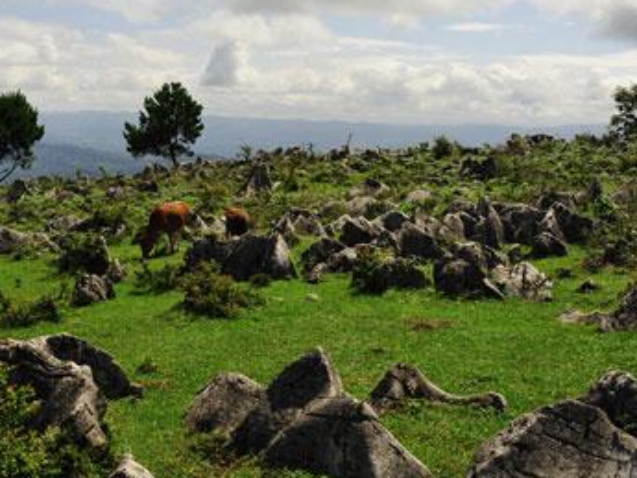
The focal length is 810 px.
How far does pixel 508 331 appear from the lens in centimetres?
3141

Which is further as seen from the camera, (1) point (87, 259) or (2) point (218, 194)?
(2) point (218, 194)

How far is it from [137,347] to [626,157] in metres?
55.2

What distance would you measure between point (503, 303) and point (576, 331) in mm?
5286

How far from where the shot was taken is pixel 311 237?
52.8 m

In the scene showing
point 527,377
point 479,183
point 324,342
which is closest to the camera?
point 527,377

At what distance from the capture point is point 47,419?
67.2 feet

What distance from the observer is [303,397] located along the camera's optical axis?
21.4m

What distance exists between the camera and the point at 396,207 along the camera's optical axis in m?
58.7

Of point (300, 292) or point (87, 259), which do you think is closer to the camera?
point (300, 292)

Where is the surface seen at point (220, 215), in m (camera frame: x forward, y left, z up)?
(63.84, 7.78, 1.89)

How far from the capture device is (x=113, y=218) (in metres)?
59.0

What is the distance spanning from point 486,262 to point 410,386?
690 inches

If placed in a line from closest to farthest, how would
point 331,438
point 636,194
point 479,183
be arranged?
point 331,438, point 636,194, point 479,183

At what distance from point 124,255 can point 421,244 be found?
63.2 ft

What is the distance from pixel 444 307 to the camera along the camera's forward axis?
35861 mm

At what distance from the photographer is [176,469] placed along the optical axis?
771 inches

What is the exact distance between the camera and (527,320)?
1314 inches

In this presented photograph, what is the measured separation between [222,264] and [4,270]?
50.5ft

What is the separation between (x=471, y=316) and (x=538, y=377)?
8.28 meters

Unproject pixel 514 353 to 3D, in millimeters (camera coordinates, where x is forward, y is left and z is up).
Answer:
(28571, -6834, -4020)

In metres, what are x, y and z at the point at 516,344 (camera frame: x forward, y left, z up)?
(29.64, -7.15, -3.83)

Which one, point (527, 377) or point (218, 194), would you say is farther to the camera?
point (218, 194)
